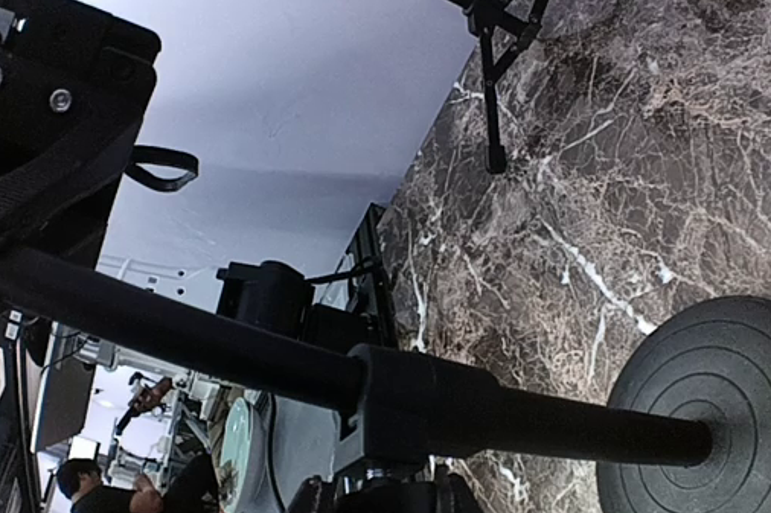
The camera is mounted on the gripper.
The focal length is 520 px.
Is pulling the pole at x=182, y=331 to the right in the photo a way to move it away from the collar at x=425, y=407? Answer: no
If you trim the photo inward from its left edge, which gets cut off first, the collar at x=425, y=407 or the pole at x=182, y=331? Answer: the pole
